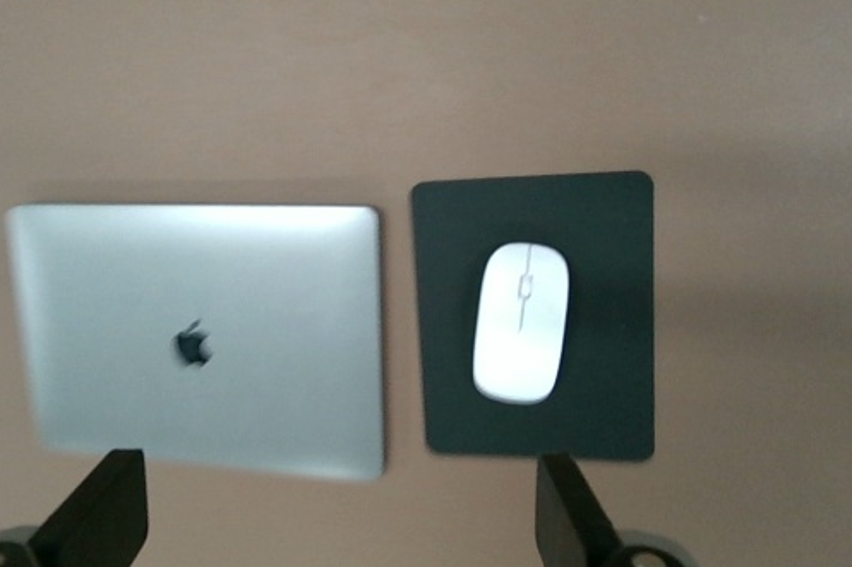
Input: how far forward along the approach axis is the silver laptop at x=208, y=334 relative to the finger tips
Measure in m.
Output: Around 0.347 m.
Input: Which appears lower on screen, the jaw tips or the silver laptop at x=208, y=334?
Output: The jaw tips.
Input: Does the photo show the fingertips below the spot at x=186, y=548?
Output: No.
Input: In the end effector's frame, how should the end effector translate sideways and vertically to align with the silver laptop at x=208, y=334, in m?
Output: 0.125 m to the left, then 0.046 m down.
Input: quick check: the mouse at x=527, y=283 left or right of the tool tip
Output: Right.
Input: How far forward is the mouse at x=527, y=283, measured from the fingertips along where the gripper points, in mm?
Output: Around 291 mm.
